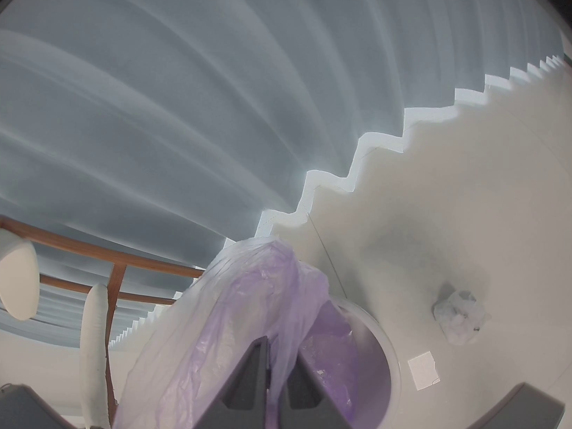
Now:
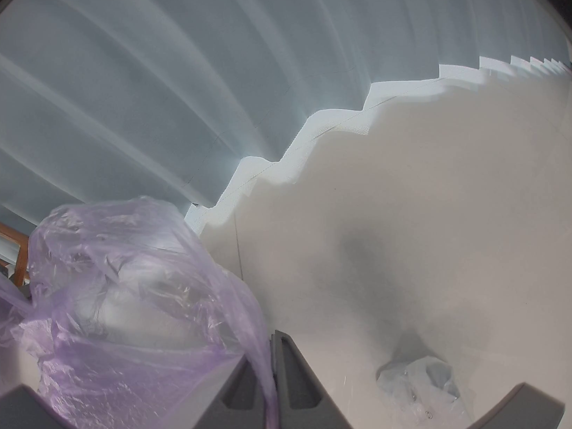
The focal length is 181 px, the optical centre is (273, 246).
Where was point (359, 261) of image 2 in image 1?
[412, 245]
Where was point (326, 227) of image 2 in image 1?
[389, 225]
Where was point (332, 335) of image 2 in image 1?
[403, 290]
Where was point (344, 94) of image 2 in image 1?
[389, 123]
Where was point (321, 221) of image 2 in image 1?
[385, 221]
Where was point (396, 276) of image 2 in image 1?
[435, 253]
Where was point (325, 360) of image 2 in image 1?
[401, 305]
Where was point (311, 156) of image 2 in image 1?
[365, 171]
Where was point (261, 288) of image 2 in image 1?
[349, 269]
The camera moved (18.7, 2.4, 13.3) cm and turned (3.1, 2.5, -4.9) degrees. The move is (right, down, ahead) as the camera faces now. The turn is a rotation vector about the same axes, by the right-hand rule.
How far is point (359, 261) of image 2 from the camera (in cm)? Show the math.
In image 1: (412, 245)
Lens distortion: too large to triangulate
Estimated depth ~ 23.6 cm
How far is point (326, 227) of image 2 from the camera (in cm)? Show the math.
In image 1: (389, 225)
Lens distortion: too large to triangulate
Estimated depth ~ 28.4 cm
